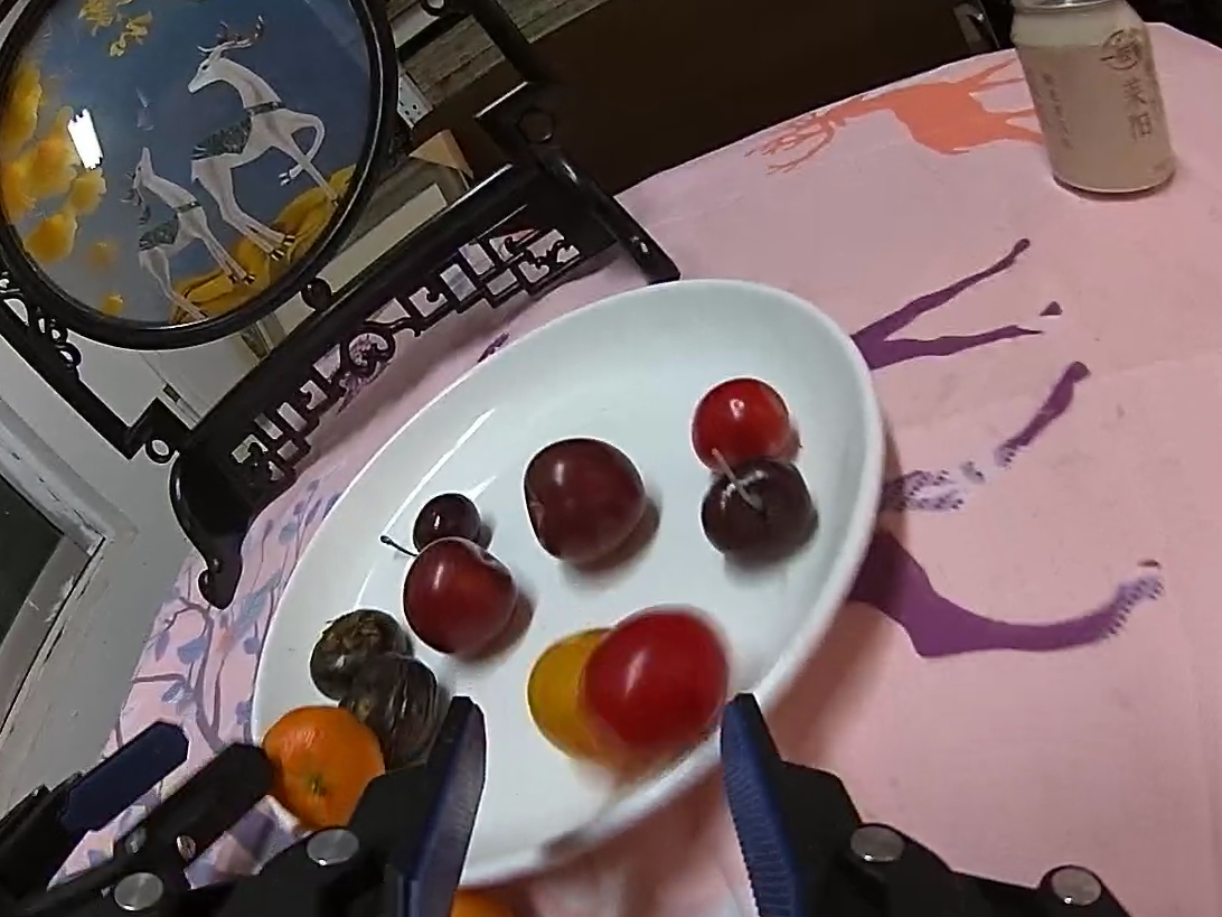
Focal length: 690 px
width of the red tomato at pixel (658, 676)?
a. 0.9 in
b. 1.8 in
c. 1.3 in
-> c. 1.3 in
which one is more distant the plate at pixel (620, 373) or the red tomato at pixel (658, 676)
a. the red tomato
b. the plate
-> b. the plate
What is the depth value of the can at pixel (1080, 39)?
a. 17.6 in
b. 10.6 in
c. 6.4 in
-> c. 6.4 in
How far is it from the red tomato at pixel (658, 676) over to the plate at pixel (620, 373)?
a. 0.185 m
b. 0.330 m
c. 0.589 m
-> a. 0.185 m
